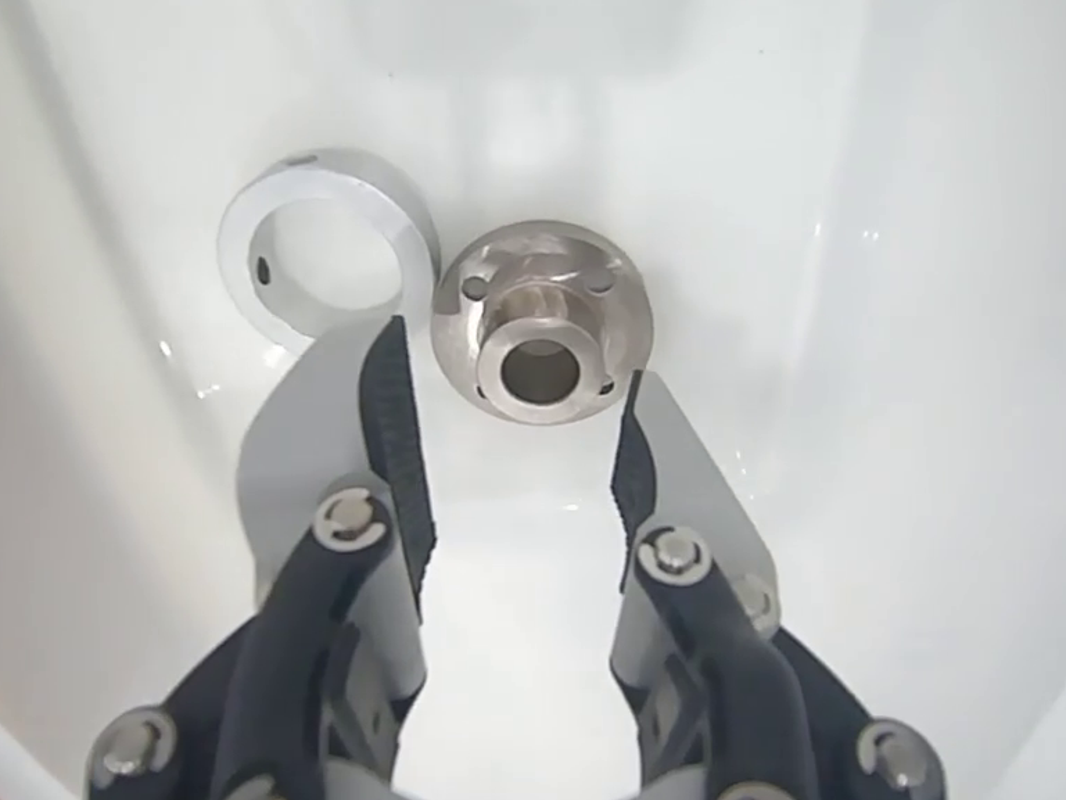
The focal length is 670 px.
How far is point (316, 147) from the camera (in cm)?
15.2
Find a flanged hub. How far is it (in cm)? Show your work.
Position in the image: (549, 302)
Endpoints: (431, 323), (652, 323)
Size in the image = 652 - 431 = 221 px
Physical size ≈ 5.4 cm
Depth = focal length × physical size / size in the image = 670 × 5.4 / 221 = 16.4 cm
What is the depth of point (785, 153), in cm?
14.7
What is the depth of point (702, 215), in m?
0.156
